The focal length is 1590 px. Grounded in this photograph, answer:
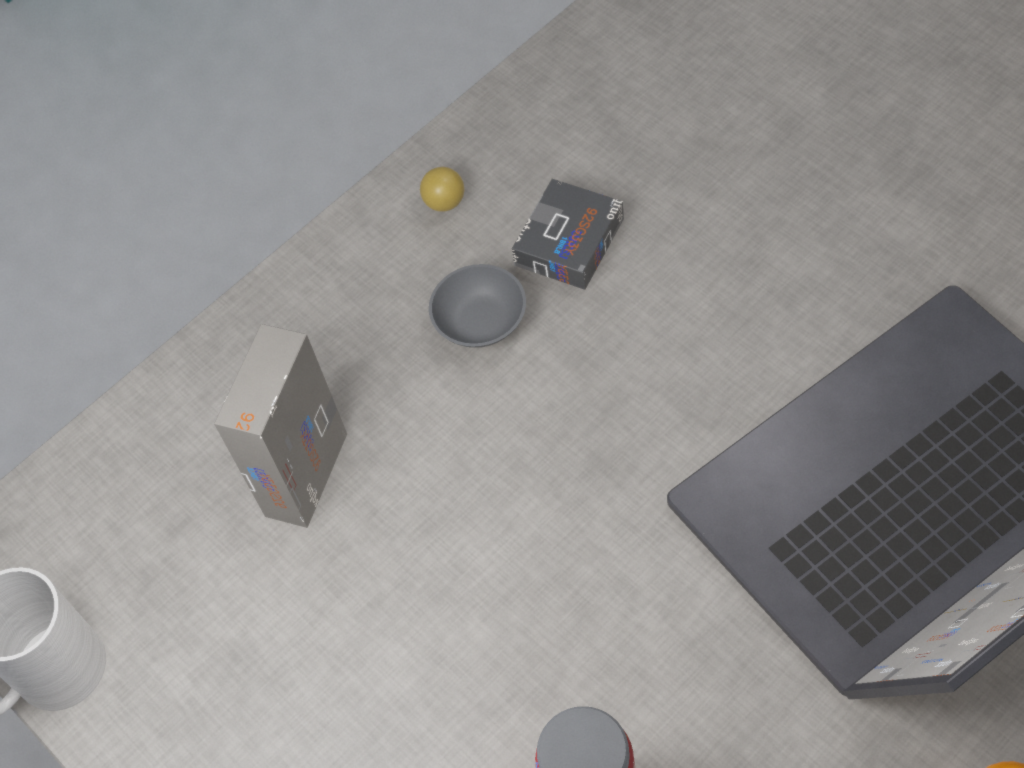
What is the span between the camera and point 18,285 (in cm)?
241.8

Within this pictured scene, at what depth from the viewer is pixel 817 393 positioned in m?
1.376

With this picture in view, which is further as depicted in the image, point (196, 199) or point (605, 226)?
point (196, 199)

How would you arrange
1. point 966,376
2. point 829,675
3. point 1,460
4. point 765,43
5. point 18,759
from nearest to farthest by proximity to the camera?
point 829,675, point 966,376, point 765,43, point 18,759, point 1,460

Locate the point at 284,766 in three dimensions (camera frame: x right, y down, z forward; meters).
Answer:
(-0.182, 0.305, 1.269)

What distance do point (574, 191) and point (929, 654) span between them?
56.5 centimetres

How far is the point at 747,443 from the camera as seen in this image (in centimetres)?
135.8

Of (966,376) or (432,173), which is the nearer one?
(966,376)

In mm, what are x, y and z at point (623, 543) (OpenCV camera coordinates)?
(94, 134, 1336)

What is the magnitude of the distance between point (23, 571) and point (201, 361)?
0.970 feet

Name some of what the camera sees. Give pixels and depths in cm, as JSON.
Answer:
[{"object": "ball", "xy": [442, 189], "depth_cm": 150.1}, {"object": "laptop", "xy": [885, 506], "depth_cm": 131.4}]

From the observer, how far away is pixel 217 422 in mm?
1242

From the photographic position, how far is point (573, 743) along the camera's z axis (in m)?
1.112

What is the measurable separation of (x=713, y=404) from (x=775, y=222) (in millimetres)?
205

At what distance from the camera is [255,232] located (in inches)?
95.31

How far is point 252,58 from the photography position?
8.548ft

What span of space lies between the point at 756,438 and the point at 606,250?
0.247m

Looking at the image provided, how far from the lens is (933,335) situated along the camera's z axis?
1.393 m
